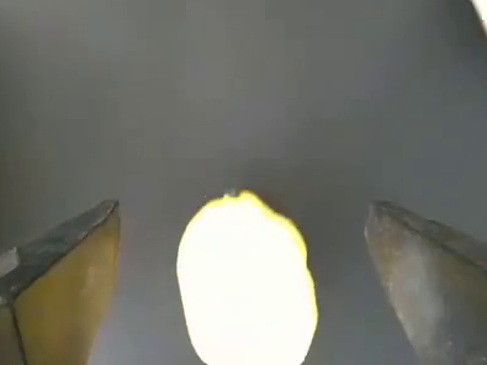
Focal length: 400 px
### fingers to the yellow fruit how far
A rough figure will do.
1 in

